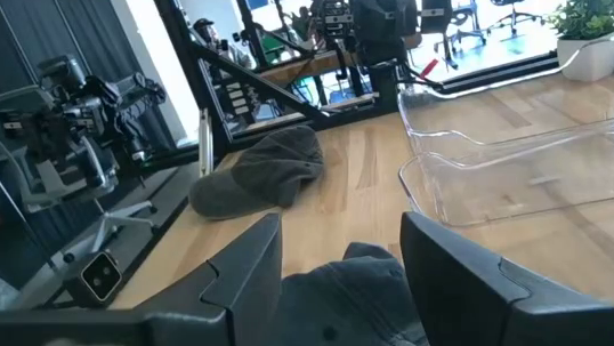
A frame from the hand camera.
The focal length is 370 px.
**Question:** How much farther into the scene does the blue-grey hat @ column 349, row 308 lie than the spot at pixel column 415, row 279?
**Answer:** roughly 159 mm

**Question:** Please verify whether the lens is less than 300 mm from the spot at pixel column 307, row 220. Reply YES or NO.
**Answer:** NO

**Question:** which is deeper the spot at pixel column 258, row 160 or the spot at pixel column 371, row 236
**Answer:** the spot at pixel column 258, row 160

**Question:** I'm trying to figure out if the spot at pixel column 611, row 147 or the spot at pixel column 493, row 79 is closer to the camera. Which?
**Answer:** the spot at pixel column 611, row 147

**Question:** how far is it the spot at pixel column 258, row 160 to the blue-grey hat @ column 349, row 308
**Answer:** roughly 385 mm

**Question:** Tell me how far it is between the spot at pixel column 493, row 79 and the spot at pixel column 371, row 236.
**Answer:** roughly 495 mm

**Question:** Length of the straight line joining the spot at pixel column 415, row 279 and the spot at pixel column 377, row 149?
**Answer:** roughly 503 mm

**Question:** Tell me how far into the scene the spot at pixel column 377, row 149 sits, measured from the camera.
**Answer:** roughly 585 mm

